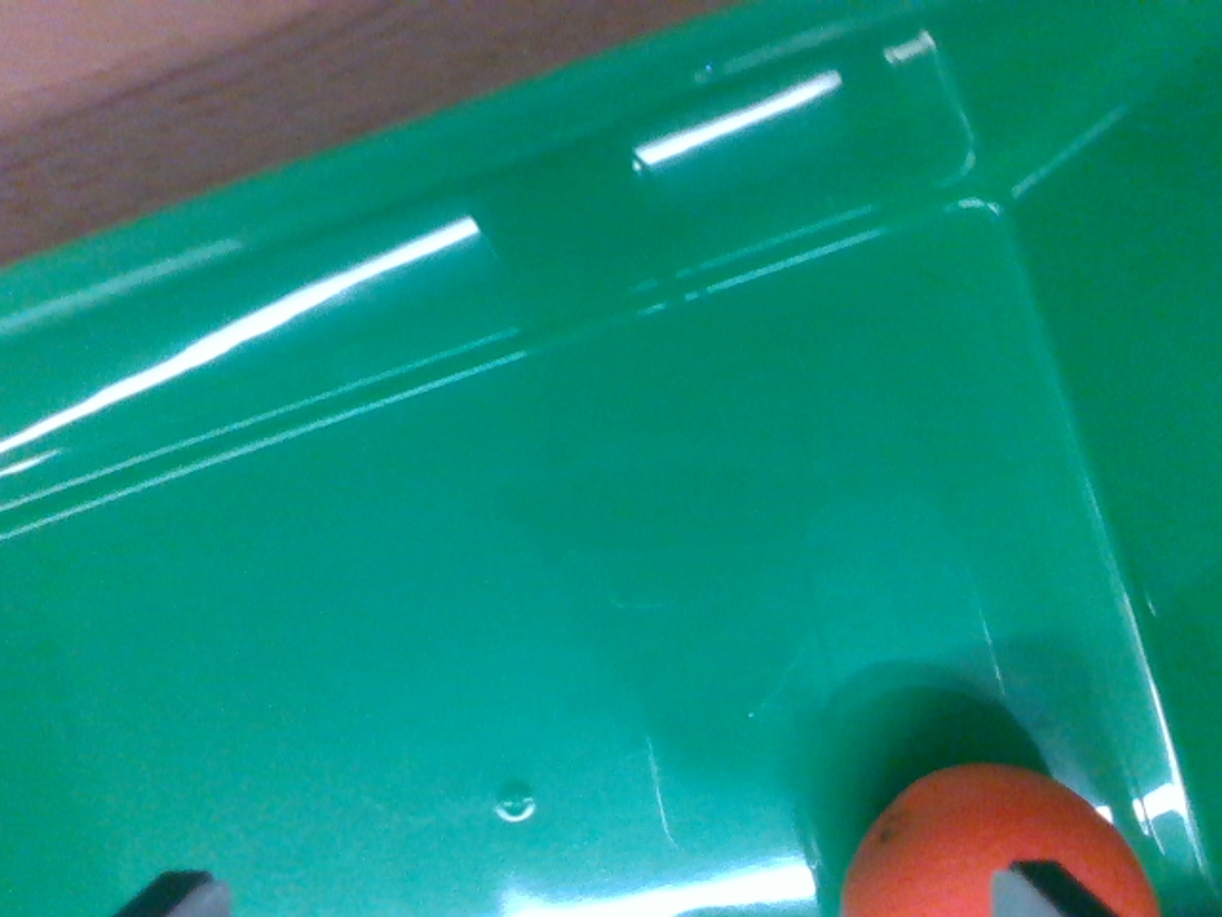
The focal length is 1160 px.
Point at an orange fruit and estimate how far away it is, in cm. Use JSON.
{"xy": [965, 843], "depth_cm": 26.8}
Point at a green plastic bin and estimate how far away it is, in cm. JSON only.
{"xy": [573, 574], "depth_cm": 31.4}
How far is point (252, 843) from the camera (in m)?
0.32
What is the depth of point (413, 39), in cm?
30.6
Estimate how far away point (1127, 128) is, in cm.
24.8
